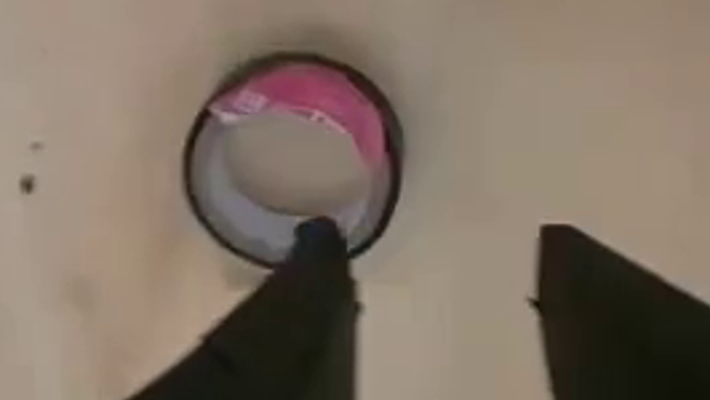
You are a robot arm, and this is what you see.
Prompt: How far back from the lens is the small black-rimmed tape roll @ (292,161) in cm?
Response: 18.3 cm

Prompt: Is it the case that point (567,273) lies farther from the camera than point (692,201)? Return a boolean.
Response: false

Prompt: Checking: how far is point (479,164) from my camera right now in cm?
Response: 18.0 cm

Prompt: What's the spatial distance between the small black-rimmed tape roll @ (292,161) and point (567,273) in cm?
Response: 9.8 cm

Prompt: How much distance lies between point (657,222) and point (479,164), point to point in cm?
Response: 4.0 cm

